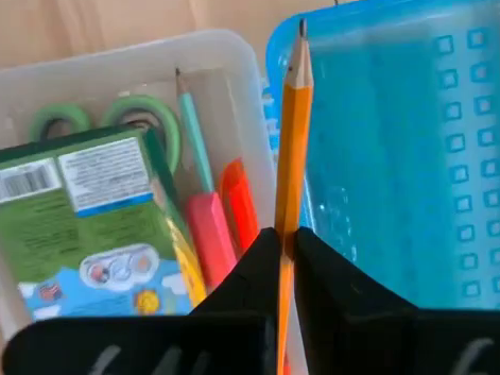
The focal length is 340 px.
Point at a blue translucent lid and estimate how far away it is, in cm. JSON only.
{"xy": [450, 71], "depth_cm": 17.9}
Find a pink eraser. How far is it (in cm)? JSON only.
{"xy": [204, 211], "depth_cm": 17.3}
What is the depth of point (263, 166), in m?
0.178
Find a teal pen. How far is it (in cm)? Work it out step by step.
Position in the image: (188, 111)
Opposite edges: (176, 68), (209, 192)
Apparent size = sqrt((209 - 176)^2 + (192 - 68)^2) = 128 px
True size: about 6.3 cm
Distance = focal length * true size / apparent size = 340 * 6.3 / 128 = 16.7 cm
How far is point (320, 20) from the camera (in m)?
0.169
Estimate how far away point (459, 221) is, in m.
0.192
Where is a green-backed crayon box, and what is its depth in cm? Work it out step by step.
Position in the image: (80, 198)
Opposite edges: (4, 258), (177, 204)
Apparent size = sqrt((177 - 4)^2 + (258 - 204)^2) = 181 px
True size: about 7.4 cm
Distance = focal length * true size / apparent size = 340 * 7.4 / 181 = 13.9 cm
